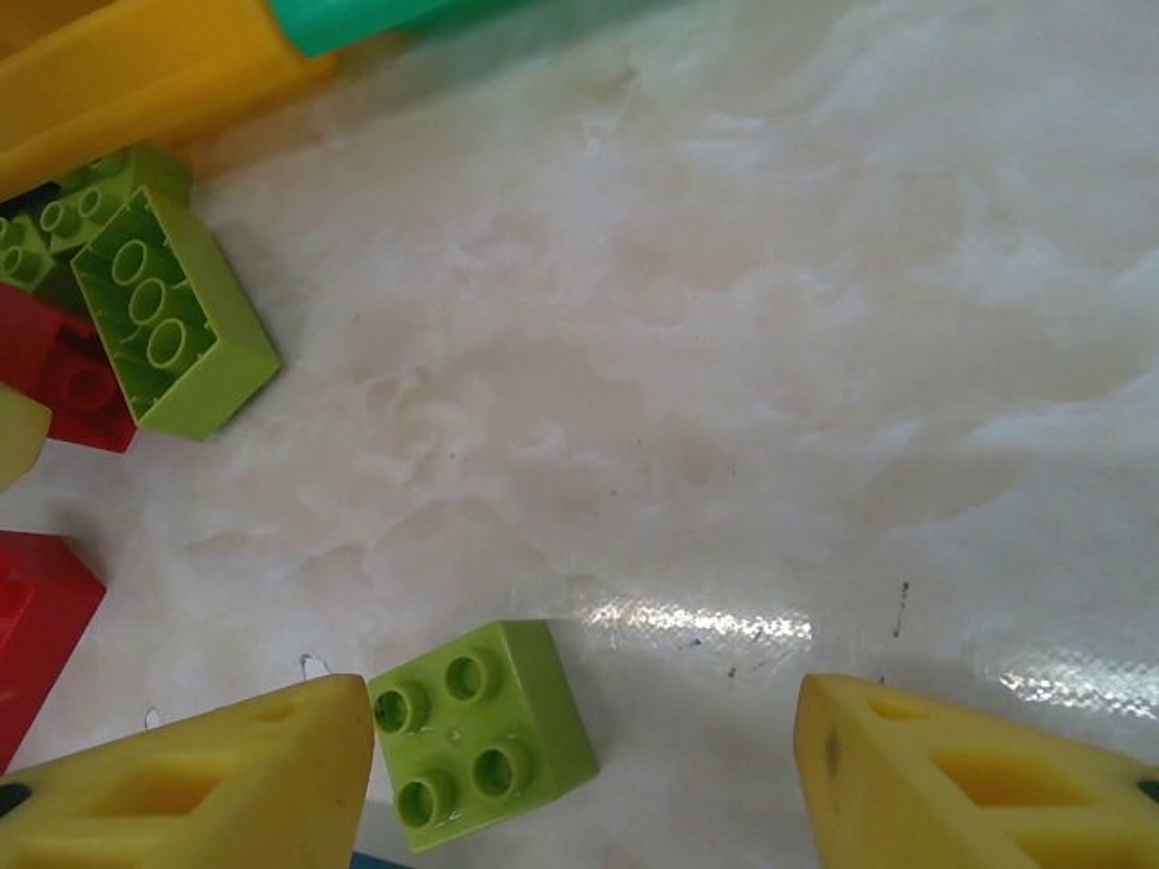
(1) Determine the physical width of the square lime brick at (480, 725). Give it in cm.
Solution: ~3.6 cm
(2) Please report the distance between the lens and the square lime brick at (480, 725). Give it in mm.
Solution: ~124 mm
